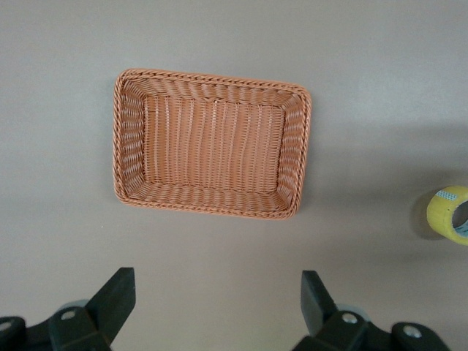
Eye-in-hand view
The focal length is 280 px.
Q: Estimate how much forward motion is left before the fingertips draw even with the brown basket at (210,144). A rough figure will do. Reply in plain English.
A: For the fingertips to be even with the brown basket, the arm must advance 16 inches.
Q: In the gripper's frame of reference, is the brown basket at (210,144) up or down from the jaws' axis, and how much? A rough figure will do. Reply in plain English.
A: For the arm to point straight at the brown basket at (210,144), its up/down shift in the end effector's frame is 4 inches up.
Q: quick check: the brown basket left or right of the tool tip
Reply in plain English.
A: With respect to the fingers, the brown basket is located on the left.
